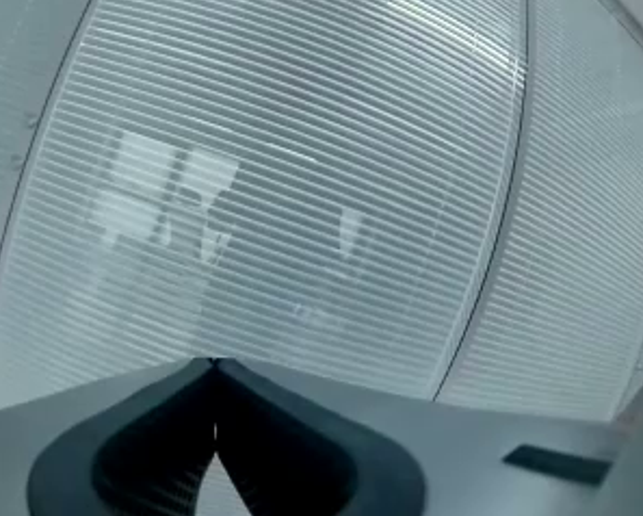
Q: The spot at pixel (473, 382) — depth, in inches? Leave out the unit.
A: 35.5
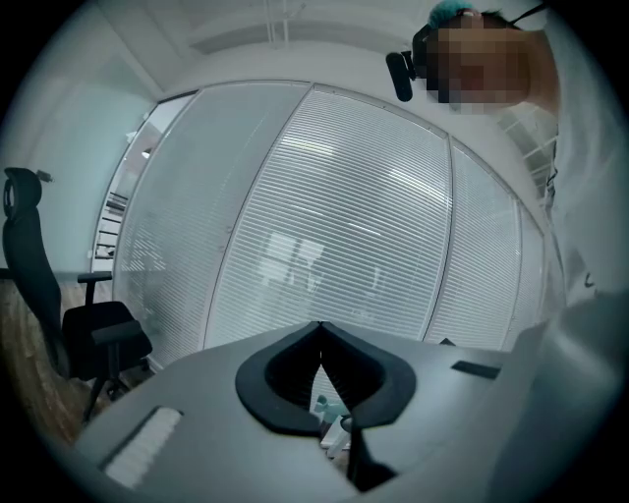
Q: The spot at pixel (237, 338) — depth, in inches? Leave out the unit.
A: 24.8
